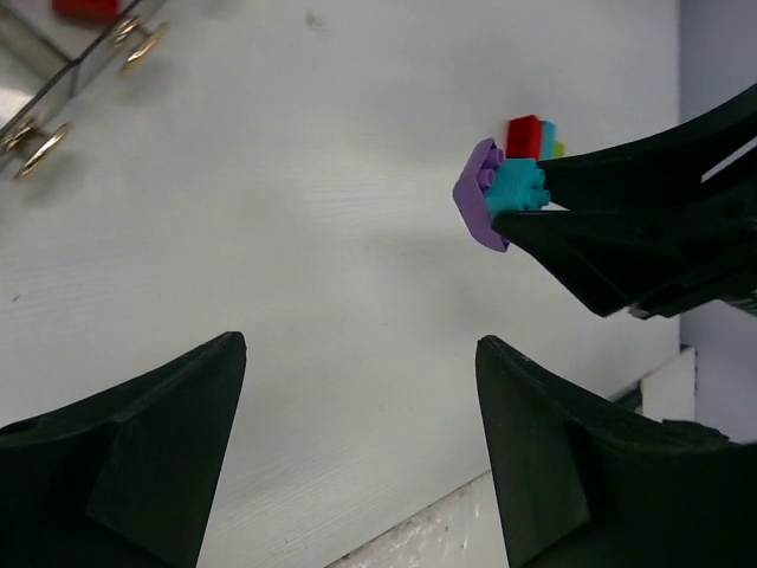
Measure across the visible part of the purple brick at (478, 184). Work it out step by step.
True span ≈ 5.8 cm
Endpoints: (476, 144), (482, 244)
Span in the image = √((482 − 476)² + (244 − 144)²) = 100 px
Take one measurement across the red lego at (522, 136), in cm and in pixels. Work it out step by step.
True span ≈ 3.5 cm
Endpoints: (506, 135), (540, 138)
Span in the image = √((540 − 506)² + (138 − 135)²) = 34 px
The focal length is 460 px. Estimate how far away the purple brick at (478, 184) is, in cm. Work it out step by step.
Distance = focal length × true span ÷ span in the image = 460 × 5.8 ÷ 100 = 26.7 cm
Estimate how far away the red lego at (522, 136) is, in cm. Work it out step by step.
Distance = focal length × true span ÷ span in the image = 460 × 3.5 ÷ 34 = 47.4 cm
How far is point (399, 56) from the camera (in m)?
0.392
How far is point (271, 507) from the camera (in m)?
0.356
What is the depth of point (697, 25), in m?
0.684
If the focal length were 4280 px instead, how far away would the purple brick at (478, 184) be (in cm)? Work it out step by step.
Distance = focal length × true span ÷ span in the image = 4280 × 5.8 ÷ 100 = 248.2 cm
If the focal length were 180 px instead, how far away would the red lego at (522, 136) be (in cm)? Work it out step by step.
Distance = focal length × true span ÷ span in the image = 180 × 3.5 ÷ 34 = 18.5 cm
